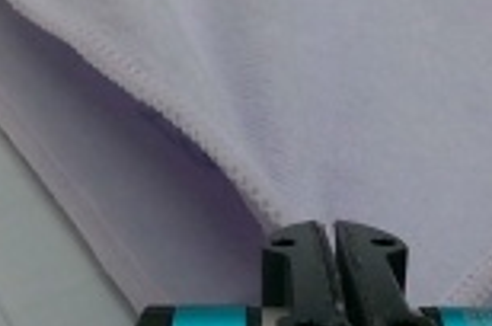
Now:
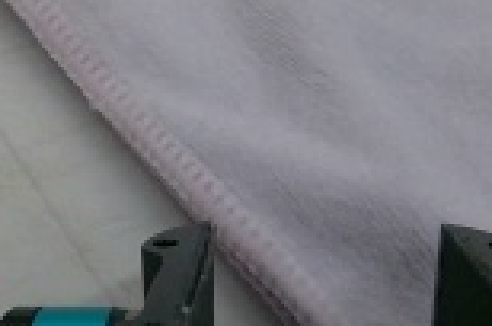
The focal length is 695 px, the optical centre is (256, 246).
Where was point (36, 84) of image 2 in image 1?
out of view
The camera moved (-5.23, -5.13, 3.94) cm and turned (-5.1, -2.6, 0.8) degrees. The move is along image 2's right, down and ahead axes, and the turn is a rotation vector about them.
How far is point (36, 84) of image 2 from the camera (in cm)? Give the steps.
Same point in image 1: out of view, so can't triangulate
Depth by eye: about 13.2 cm
